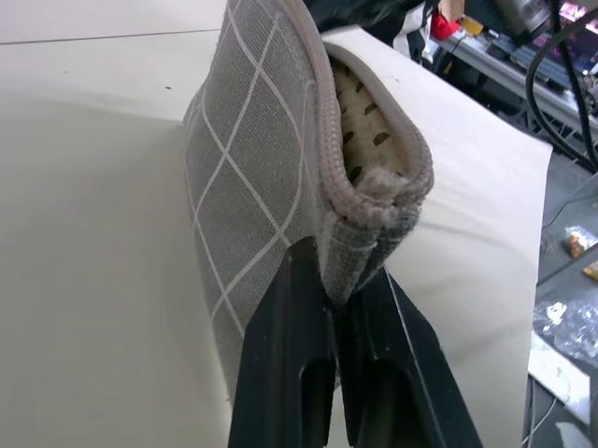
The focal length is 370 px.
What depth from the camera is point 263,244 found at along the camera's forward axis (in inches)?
4.47

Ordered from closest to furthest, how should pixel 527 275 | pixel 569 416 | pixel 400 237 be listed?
1. pixel 400 237
2. pixel 527 275
3. pixel 569 416

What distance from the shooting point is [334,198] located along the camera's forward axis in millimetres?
61

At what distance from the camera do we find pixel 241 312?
0.389 ft

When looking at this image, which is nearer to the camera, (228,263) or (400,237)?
(400,237)

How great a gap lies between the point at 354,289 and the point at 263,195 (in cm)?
5.9

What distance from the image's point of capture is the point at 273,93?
0.114 meters

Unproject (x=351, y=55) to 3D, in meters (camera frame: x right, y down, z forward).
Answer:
(0.014, -0.045, 0.097)

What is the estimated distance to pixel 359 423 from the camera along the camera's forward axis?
6.6 cm

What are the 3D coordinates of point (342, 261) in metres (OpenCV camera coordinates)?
(0.007, 0.006, 0.063)

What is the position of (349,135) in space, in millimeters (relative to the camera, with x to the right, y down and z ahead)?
(12, -21, 84)

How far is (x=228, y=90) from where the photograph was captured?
14.1 cm

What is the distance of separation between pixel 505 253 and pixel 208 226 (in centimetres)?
30.3

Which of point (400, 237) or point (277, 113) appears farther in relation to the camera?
point (277, 113)

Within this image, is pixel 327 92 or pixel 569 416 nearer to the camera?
pixel 327 92

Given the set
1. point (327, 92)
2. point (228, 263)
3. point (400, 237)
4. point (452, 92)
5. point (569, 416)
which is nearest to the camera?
point (400, 237)

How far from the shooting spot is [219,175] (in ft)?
0.471

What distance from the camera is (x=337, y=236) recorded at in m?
0.061

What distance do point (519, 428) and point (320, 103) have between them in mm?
241

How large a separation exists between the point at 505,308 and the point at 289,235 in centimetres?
25.8

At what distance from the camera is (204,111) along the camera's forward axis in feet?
0.531

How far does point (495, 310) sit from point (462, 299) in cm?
3.0

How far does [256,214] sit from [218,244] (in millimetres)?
29
